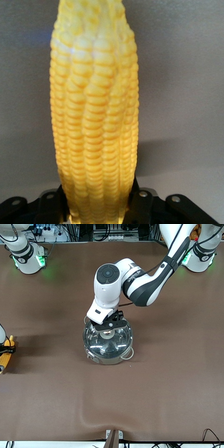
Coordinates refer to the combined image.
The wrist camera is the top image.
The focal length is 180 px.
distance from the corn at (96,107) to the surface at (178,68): 6 cm
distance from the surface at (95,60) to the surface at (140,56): 4 cm
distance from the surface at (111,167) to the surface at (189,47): 8 cm
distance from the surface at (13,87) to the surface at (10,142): 5 cm
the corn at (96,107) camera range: 8 cm
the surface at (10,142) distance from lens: 13 cm
